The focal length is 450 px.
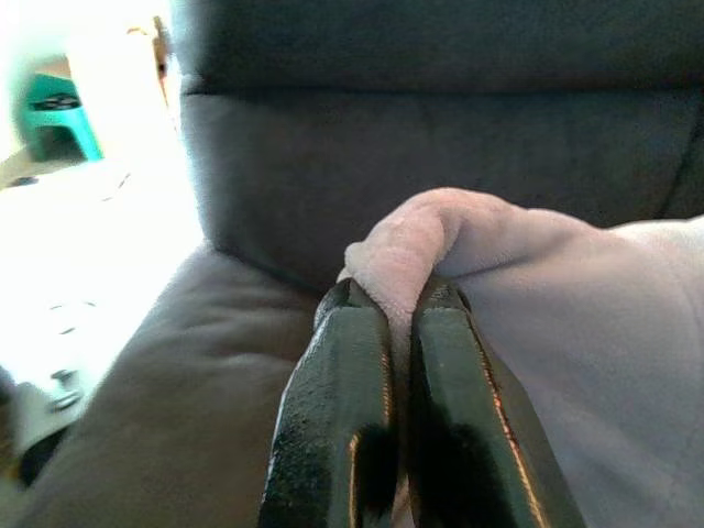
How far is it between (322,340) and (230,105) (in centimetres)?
47.8

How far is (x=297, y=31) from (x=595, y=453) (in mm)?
464

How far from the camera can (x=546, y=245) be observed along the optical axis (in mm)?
110

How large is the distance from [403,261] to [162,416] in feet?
1.088

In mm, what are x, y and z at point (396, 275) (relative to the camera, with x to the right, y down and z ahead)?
(7, 2, 80)

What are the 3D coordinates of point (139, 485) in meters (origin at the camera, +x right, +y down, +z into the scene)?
(-0.146, 0.149, 0.297)

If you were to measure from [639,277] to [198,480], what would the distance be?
0.302m

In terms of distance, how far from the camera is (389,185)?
0.486 m

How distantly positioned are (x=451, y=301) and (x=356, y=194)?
1.365ft

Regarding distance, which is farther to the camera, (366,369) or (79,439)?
(79,439)

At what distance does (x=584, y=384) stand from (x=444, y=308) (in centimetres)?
4.6

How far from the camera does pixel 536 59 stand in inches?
18.46

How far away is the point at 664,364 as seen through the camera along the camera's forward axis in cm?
9.3

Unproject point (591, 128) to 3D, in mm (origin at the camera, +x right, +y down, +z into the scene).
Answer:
(264, -152, 499)

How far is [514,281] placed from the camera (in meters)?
0.105

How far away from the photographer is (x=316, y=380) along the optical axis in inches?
2.45

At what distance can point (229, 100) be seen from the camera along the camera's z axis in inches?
19.27

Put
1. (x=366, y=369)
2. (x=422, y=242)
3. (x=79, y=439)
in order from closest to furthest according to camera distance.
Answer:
(x=366, y=369)
(x=422, y=242)
(x=79, y=439)

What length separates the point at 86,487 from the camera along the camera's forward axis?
0.300 m

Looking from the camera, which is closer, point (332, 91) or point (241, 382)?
point (241, 382)

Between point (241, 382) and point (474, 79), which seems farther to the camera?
point (474, 79)

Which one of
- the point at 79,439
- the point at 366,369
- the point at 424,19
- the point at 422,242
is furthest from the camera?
the point at 424,19

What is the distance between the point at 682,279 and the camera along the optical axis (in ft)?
0.334
